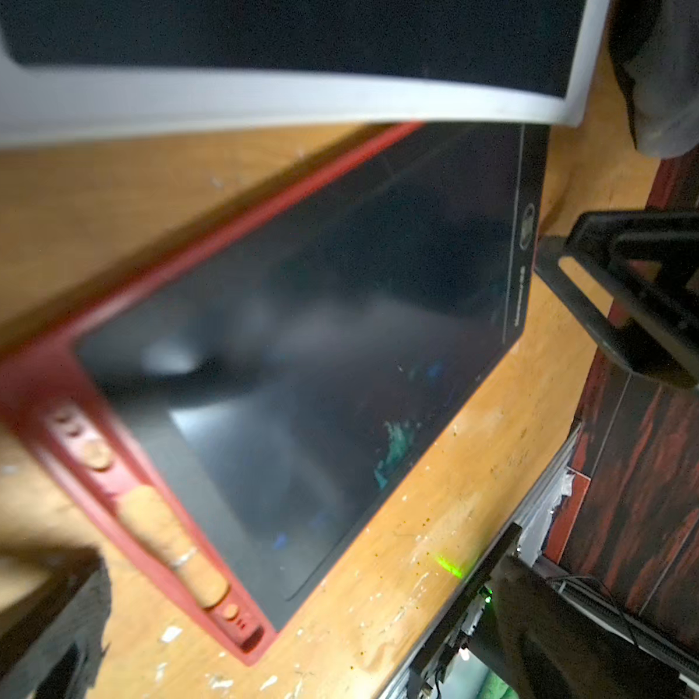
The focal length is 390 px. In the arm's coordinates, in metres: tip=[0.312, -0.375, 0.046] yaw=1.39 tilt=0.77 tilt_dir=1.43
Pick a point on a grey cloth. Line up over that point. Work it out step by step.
Grey cloth: pixel (689, 52)
Spot straight below the gripper: (230, 511)
Gap right in the image ≈ 0.290 m
Gap up in the image ≈ 0.134 m
Image right, in the arm's axes = (cos(yaw), sin(yaw)) = (cos(1.39), sin(1.39)) = (0.180, 0.984)
Image up, in the arm's axes = (-sin(yaw), cos(yaw)) = (-0.984, 0.180)
Move = gap right × image right + gap up × image up = 0.290 × (0.180, 0.984) + 0.134 × (-0.984, 0.180) = (-0.080, 0.309) m
New position = tip + move = (0.312, -0.375) + (-0.080, 0.309) = (0.232, -0.066) m
Length of the move = √((-0.080)² + 0.309²) = 0.319 m
Already lined up (within 0.02 m)? 0.319 ≥ 0.02, so no
